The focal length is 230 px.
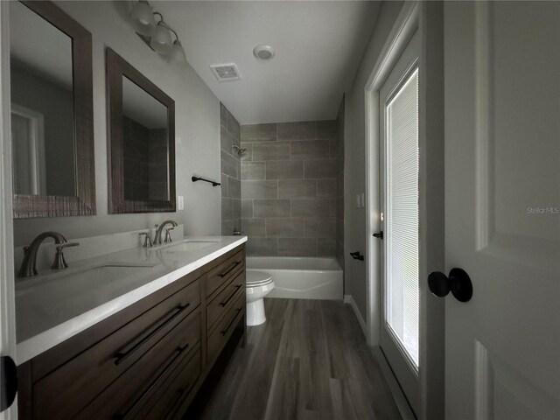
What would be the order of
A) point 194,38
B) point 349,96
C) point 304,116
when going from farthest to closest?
point 304,116, point 349,96, point 194,38

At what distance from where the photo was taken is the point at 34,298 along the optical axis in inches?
23.7

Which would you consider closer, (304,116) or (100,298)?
(100,298)

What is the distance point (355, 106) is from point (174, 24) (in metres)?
1.63

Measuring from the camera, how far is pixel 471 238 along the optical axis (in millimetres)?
530

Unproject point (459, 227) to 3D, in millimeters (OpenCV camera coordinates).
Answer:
(439, 42, 572)

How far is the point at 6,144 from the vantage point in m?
0.31

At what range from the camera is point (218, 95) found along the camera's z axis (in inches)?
104

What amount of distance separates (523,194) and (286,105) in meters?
2.85

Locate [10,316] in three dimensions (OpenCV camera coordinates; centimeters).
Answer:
(-35, 14, 30)

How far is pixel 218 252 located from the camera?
123cm

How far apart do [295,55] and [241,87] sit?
2.44 ft

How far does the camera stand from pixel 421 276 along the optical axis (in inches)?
35.5

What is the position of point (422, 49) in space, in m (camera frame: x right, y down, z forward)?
(0.52, -0.58, 0.85)

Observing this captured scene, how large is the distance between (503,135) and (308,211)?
121 inches

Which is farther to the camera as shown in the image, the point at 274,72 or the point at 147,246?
the point at 274,72

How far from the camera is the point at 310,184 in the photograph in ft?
11.5

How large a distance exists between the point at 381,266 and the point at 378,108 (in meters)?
1.17

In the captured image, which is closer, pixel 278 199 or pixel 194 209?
pixel 194 209

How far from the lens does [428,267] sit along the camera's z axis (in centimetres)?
86

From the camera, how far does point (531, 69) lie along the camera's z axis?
0.39 meters

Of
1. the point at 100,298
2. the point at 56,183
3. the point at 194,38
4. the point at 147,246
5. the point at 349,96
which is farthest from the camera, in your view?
the point at 349,96

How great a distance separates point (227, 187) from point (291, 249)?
4.44 ft
